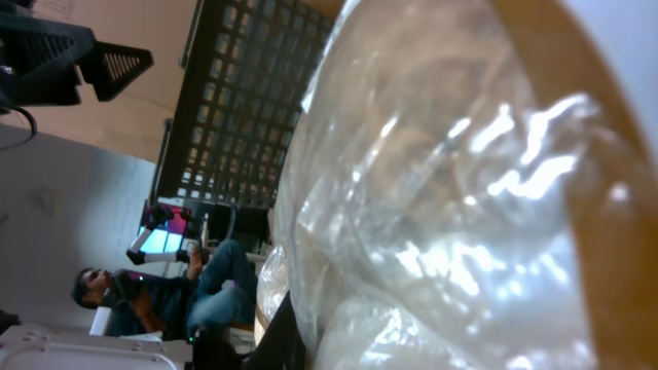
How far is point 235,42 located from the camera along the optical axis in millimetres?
481

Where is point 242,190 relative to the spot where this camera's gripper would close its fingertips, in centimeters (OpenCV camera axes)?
(-15.5, -2.2, 52.2)

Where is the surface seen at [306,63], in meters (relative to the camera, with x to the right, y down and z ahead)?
(-0.031, -0.193, 0.532)

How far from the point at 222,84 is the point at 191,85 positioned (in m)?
0.044

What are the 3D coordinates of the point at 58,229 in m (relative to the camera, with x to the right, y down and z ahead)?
(-2.559, 0.440, 3.155)

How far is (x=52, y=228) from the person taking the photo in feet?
10.287

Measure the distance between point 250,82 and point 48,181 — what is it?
11.696 ft

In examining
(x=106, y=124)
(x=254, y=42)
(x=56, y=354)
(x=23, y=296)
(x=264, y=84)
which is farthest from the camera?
(x=23, y=296)

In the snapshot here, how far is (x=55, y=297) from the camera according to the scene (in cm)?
318.9

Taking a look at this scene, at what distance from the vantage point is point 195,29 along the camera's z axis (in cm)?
44.7

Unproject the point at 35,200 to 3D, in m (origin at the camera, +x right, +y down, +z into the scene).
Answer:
(-2.690, 0.160, 3.058)

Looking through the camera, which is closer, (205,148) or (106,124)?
(205,148)

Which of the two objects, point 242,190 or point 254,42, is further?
point 242,190

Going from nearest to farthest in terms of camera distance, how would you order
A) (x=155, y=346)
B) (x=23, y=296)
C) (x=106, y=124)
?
(x=155, y=346) → (x=106, y=124) → (x=23, y=296)

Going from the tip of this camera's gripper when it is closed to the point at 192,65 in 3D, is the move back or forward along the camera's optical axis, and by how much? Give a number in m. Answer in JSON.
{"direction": "forward", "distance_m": 0.374}

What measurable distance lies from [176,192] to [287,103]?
243mm

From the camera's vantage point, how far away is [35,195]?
3054mm

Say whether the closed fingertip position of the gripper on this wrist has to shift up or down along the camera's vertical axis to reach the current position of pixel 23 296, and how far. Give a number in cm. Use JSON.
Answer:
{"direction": "down", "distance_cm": 102.1}

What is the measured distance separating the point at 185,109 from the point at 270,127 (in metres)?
0.140

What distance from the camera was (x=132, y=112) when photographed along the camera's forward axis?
78.6cm

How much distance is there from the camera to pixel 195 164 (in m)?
0.558

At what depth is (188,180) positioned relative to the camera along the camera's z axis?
56.7 centimetres

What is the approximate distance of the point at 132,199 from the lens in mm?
3374

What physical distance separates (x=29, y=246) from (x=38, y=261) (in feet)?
0.547

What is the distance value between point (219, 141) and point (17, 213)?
3611 mm

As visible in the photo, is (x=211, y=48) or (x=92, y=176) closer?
(x=211, y=48)

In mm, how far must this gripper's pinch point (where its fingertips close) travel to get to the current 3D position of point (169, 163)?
511
